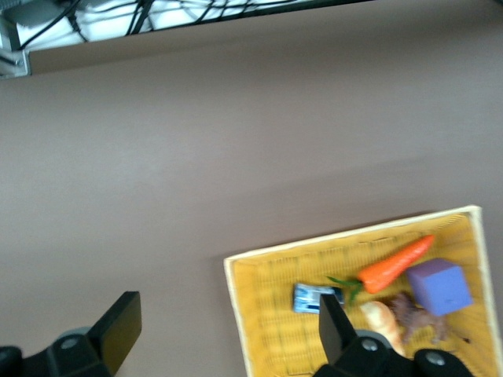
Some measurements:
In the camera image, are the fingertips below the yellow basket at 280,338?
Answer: No.
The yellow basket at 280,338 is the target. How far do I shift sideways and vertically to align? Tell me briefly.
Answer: 0.061m right and 0.241m down should do it.
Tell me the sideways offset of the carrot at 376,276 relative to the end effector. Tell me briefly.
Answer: Looks like 0.210m right.
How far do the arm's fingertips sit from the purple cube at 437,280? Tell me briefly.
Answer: About 0.414m straight-line.
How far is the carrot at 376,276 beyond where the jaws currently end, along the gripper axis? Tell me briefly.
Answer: 0.306m ahead.
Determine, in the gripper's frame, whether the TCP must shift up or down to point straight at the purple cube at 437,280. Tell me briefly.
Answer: Move the gripper down.
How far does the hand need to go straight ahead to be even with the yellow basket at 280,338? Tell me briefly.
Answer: Roughly 0.339m ahead of the tips.
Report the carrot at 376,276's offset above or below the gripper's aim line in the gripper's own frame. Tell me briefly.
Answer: Move the gripper 0.116m down.
